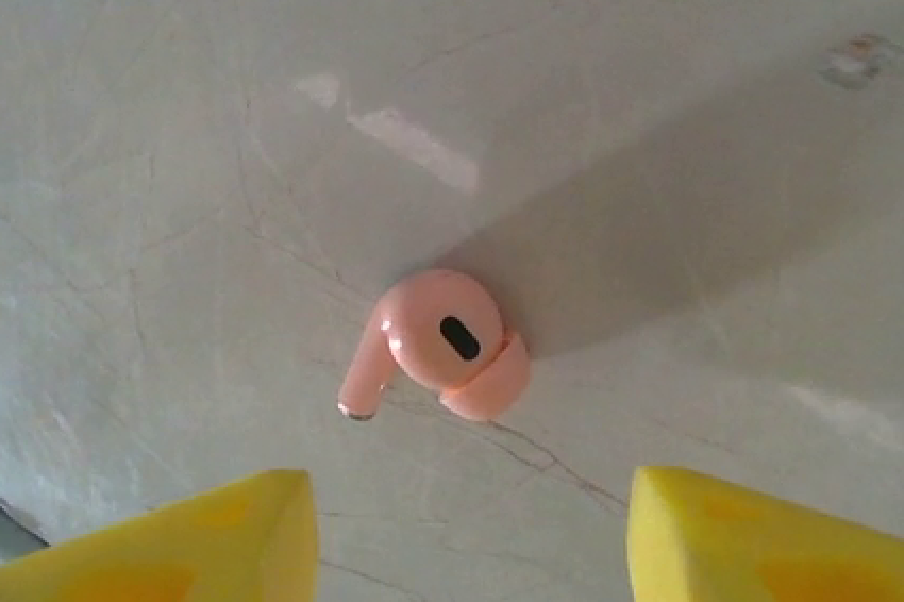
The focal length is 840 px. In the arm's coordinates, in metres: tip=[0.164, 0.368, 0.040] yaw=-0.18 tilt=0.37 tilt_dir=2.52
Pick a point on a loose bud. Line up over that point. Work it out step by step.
Loose bud: pixel (441, 347)
Going straight down, the gripper lands at: (523, 408)
Offset right in the picture ≈ -0.009 m
Offset up in the picture ≈ 0.011 m
Picture right, in the arm's axes = (cos(yaw), sin(yaw)) = (cos(-0.18), sin(-0.18)) = (0.984, -0.179)
Picture up, in the arm's axes = (-sin(yaw), cos(yaw)) = (0.179, 0.984)
Move = offset right × picture right + offset up × picture up = -0.009 × (0.984, -0.179) + 0.011 × (0.179, 0.984) = (-0.007, 0.012) m
Target = tip + move = (0.164, 0.368) + (-0.007, 0.012) = (0.157, 0.380) m
Length of the move = √((-0.007)² + 0.012²) = 0.014 m
Lined up to begin with (within 0.02 m)? 0.014 < 0.02, so yes
